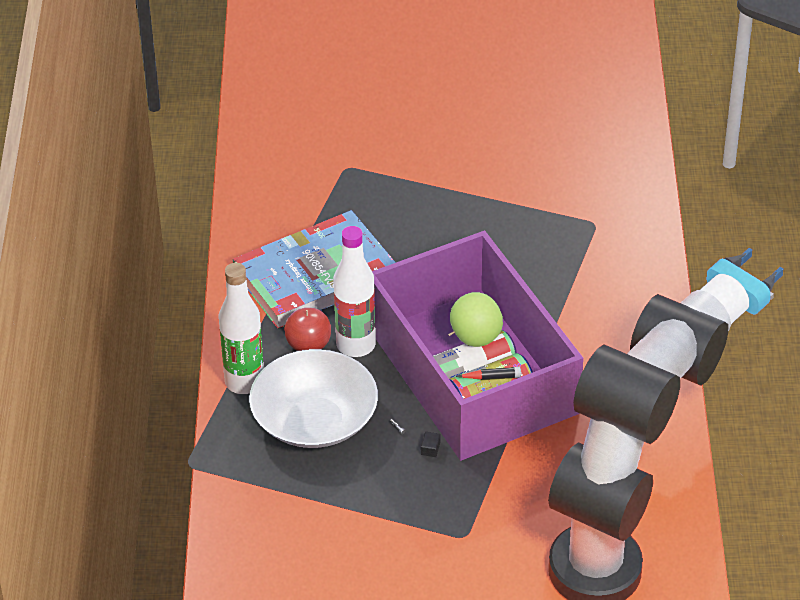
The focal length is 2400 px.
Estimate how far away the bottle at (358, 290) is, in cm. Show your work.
Real size ≈ 5.8 cm
Edges: (334, 292), (373, 290)
Size in the image = √((373 − 334)² + (292 − 290)²) = 39 px
Depth = focal length × real size / size in the image = 2400 × 5.8 / 39 = 356.9 cm
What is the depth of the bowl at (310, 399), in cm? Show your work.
Real size ≈ 18.6 cm
Edges: (250, 399), (377, 399)
Size in the image = 377 − 250 = 127 px
Depth = focal length × real size / size in the image = 2400 × 18.6 / 127 = 351.5 cm
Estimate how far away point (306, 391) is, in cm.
356.9
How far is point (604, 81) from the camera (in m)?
4.072
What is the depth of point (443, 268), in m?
3.643
